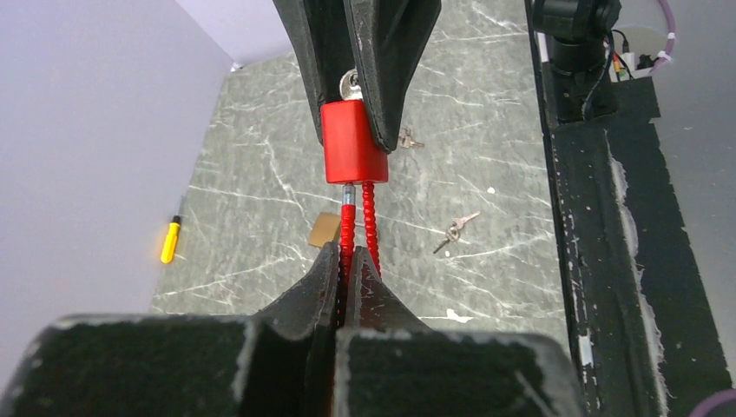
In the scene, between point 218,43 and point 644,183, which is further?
point 218,43

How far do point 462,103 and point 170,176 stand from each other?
603mm

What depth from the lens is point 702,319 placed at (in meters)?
0.361

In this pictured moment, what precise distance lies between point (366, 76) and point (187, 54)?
0.882m

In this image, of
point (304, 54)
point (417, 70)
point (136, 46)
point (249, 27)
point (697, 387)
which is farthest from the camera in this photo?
point (249, 27)

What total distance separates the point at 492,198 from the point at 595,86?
193 mm

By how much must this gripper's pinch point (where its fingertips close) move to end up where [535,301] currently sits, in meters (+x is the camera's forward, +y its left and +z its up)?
(0.287, -0.203, -0.088)

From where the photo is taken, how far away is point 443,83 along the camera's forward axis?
2.078 ft

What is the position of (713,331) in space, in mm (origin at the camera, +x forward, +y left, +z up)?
(355, -331, -115)

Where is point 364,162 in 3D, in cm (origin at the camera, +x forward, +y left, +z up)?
(13.9, 0.1, 1.8)

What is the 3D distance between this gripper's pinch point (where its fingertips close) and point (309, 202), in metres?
0.510

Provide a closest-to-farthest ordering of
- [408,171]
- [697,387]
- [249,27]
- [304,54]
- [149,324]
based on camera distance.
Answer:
[149,324], [304,54], [697,387], [408,171], [249,27]

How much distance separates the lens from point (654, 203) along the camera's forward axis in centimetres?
42.0

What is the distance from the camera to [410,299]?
1.642 ft

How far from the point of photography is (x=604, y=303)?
0.404 metres

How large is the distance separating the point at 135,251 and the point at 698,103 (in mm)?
896

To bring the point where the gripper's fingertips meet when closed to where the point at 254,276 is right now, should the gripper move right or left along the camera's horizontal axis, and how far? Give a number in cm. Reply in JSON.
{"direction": "left", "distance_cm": 18.4}

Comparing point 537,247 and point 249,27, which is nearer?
point 537,247

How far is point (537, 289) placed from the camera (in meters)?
0.440

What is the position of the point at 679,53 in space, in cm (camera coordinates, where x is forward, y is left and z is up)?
(48.0, -40.4, 20.4)

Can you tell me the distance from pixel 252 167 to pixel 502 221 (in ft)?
1.635

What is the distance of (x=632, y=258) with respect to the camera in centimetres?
40.8

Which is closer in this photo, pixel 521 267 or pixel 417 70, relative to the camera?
pixel 521 267

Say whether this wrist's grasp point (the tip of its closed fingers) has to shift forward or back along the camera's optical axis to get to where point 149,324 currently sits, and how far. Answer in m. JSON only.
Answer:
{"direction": "back", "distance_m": 0.115}

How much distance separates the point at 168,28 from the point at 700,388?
3.419 feet

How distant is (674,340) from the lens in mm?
364

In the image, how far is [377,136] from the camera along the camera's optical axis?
142 mm
